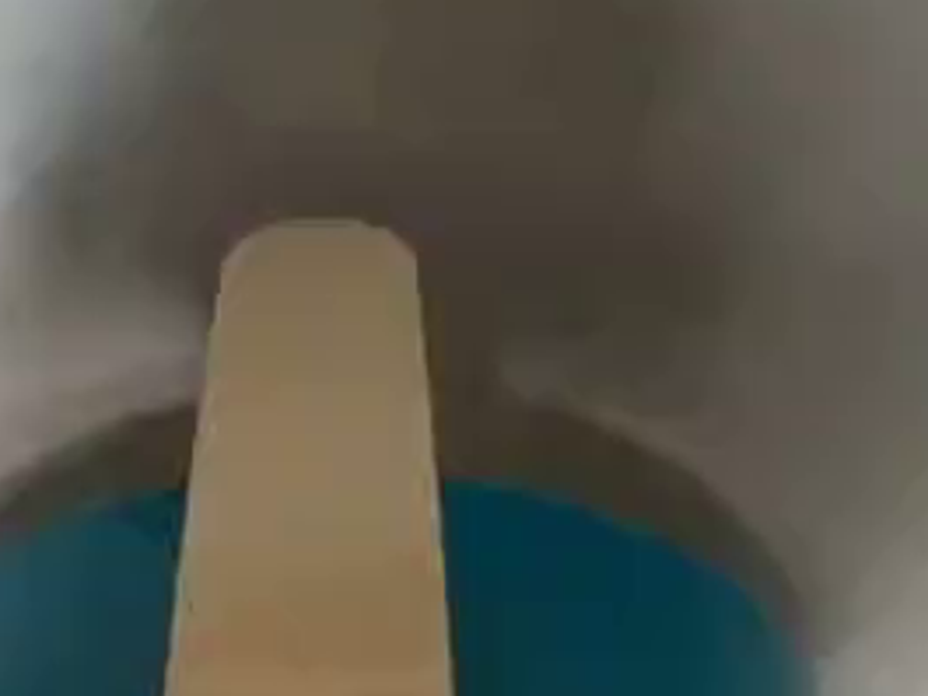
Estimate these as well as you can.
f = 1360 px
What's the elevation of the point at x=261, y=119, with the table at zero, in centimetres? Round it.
approx. 0 cm
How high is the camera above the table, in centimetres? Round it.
approx. 20 cm
